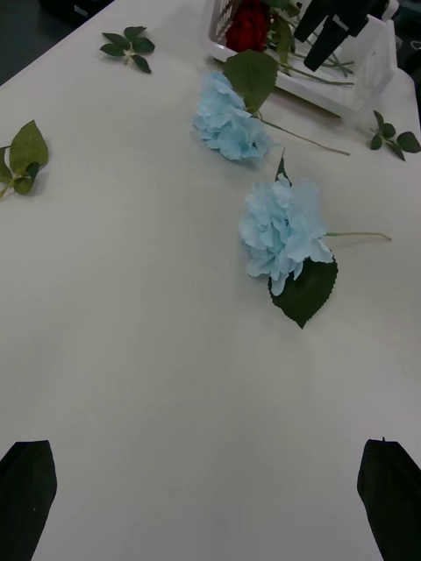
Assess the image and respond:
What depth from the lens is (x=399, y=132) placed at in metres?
0.752

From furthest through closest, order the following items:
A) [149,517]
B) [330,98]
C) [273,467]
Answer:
[330,98], [273,467], [149,517]

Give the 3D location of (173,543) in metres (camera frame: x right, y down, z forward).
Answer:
(-0.029, 0.217, 0.281)

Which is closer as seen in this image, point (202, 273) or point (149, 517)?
point (149, 517)

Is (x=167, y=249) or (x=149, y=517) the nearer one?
(x=149, y=517)

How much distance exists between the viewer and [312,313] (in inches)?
16.48

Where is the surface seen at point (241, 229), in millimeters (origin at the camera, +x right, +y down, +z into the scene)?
(40, -62, 414)

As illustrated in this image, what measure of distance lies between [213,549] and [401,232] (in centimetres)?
52.8

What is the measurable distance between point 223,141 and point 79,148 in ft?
0.696

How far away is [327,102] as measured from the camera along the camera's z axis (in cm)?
66.4

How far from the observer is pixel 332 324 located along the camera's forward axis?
43.7 cm

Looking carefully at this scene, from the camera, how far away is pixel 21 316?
1.106ft

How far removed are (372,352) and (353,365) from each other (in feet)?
0.128

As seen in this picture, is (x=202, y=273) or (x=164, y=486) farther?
(x=202, y=273)

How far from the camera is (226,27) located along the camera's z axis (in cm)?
71.1

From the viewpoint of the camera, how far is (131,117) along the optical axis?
20.85 inches

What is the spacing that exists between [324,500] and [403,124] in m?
0.801

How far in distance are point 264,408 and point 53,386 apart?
0.208 m

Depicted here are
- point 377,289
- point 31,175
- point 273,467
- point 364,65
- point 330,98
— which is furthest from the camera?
point 364,65

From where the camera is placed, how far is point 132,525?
0.279 meters

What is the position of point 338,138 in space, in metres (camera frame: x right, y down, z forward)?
(0.253, -0.279, 0.667)

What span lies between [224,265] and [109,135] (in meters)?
0.259

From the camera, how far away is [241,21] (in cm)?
64.4
